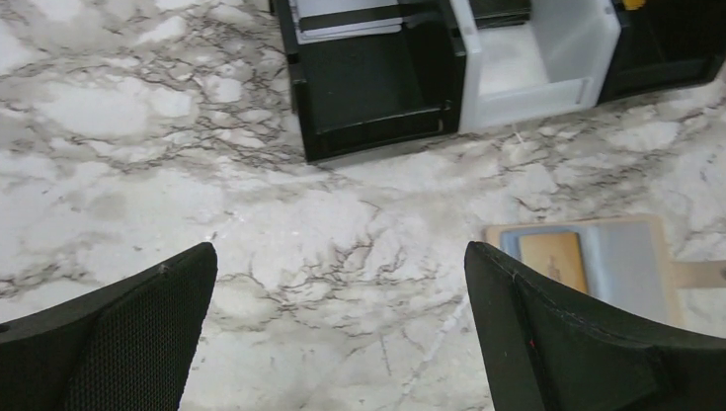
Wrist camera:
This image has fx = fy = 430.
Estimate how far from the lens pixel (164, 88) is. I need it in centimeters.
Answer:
33.7
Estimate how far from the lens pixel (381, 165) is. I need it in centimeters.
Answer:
34.9
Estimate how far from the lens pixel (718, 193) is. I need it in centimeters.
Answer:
38.5
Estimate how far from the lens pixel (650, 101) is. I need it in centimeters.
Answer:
39.3
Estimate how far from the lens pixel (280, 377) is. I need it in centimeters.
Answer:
31.2
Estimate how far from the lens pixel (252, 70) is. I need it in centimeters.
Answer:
34.9
